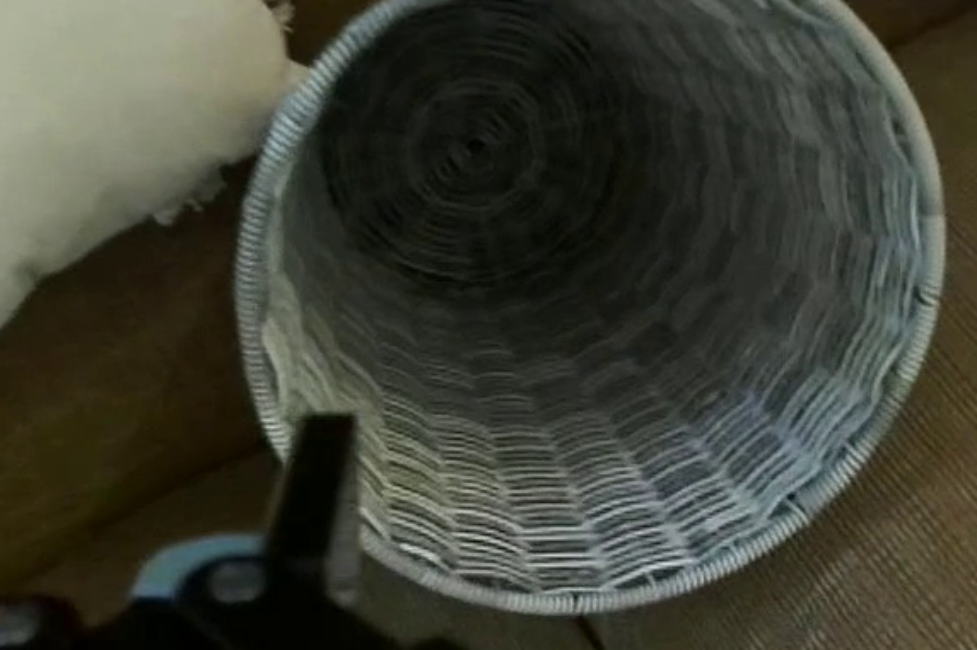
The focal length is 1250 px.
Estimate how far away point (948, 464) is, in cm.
57.3
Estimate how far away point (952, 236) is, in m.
0.636
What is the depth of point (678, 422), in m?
0.622
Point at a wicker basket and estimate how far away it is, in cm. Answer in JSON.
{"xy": [591, 275], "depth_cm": 73.2}
